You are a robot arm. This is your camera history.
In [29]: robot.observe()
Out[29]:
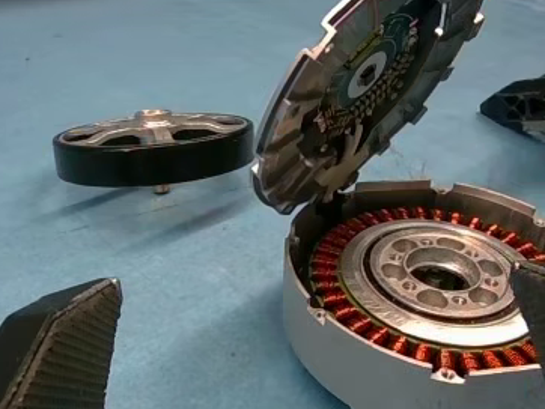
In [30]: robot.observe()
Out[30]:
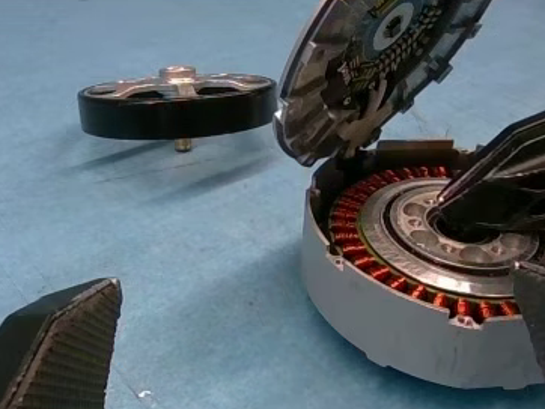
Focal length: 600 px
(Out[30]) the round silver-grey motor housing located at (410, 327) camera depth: 14.8 cm
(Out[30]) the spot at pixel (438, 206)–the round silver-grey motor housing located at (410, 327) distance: 3.9 cm
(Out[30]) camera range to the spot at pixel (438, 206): 17.0 cm
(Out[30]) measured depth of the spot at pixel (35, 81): 31.1 cm
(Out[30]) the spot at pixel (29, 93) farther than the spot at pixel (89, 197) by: 6.8 cm
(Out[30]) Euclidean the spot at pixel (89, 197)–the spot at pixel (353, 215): 10.8 cm
